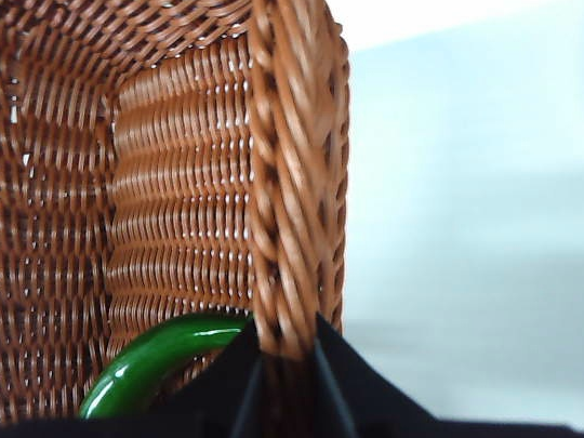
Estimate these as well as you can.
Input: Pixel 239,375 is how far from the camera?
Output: 94 mm or so.
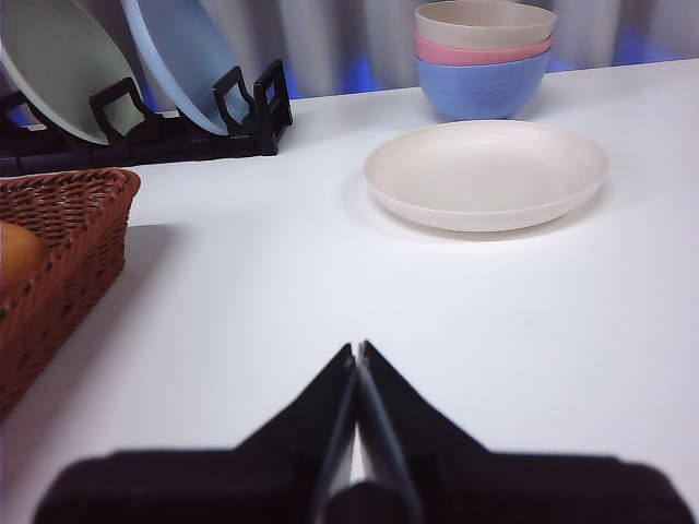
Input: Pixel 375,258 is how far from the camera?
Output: 362 mm or so.
